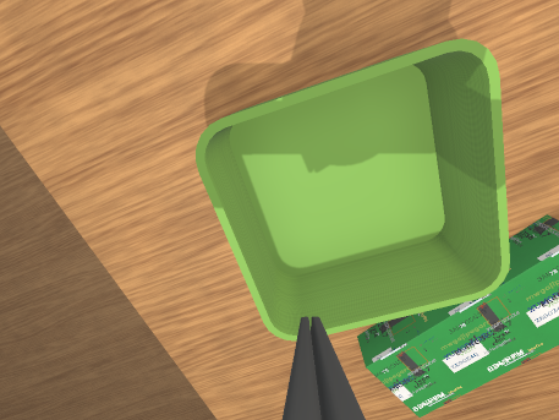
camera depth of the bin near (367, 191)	10.2 in
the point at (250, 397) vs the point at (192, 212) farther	The point at (250, 397)
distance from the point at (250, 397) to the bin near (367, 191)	10.6 in
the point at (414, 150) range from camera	9.6 in
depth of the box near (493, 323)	10.1 in
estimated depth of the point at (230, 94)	9.3 in
